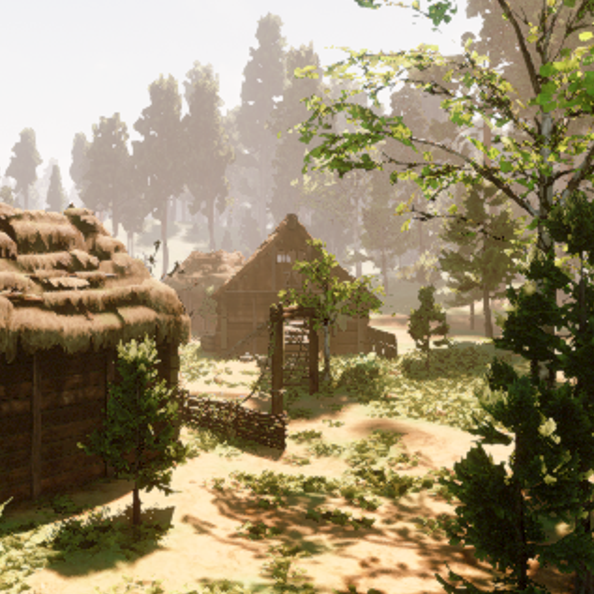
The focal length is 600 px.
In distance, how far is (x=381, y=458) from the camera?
17.0 meters

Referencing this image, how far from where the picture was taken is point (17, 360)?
39.1 ft

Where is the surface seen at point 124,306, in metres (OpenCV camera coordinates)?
(-4.17, 0.22, 13.87)

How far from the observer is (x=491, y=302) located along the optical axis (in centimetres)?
5871

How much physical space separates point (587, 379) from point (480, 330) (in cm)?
3526

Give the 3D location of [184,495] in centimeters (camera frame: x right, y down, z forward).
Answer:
(-259, 443, 1338)

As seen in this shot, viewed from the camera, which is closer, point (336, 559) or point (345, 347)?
point (336, 559)

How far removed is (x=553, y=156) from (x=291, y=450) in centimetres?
988

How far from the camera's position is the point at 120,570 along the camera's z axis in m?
9.85

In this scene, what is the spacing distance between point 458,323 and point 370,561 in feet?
130

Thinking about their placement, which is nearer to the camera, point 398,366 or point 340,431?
point 340,431

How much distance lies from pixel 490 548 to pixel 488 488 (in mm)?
783

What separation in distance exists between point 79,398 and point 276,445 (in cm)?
652

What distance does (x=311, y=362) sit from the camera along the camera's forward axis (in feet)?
76.3

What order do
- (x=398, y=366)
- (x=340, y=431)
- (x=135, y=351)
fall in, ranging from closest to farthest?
(x=135, y=351) < (x=340, y=431) < (x=398, y=366)

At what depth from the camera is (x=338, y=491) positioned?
14.8 metres

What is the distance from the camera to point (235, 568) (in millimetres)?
10483

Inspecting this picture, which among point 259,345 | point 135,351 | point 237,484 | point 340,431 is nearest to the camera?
point 135,351

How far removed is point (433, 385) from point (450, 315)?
98.1 ft

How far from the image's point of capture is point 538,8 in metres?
56.1

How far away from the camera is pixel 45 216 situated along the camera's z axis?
13.8 meters

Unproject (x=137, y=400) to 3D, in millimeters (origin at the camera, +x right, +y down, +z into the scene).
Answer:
(-3081, 1966, 11171)

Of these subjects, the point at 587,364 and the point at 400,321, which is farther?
the point at 400,321
